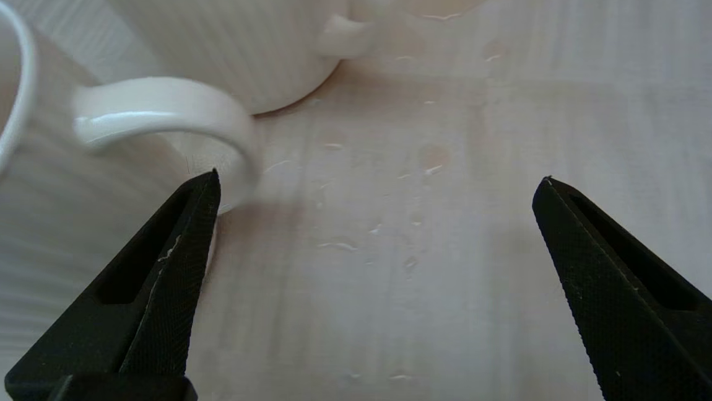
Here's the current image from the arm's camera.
For this image, determine the depth of the tabletop located at 449,255. [centimeters] Just the number.
Answer: 14.6
For this image, determine the depth of the point at 233,308. [centimeters] Just the number.
Answer: 15.2
For this image, determine the depth of the point at 73,231. [centimeters] Just the number.
Answer: 9.6
For this image, determine the depth of the point at 699,234. [centimeters] Just the number.
Answer: 13.5
For this image, determine the depth of the point at 418,365. [centimeters] Just the number.
Answer: 13.4
For this image, determine the depth of the point at 527,46. [centimeters] Just the number.
Answer: 17.4
10 cm — is the point at 159,232 closer than that to the camera?
Answer: yes
